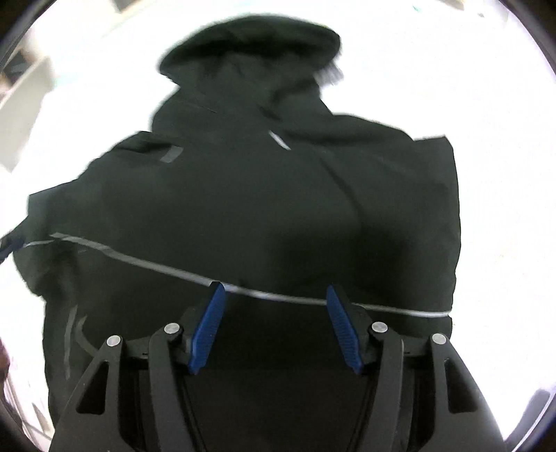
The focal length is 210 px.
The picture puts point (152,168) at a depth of 249 millimeters.
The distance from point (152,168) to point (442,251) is 363 millimeters.
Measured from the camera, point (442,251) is 166 millimeters away.
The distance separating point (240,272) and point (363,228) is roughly 122 millimeters.
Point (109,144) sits 300 millimeters from the camera.
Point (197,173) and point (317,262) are 169 millimeters apart.
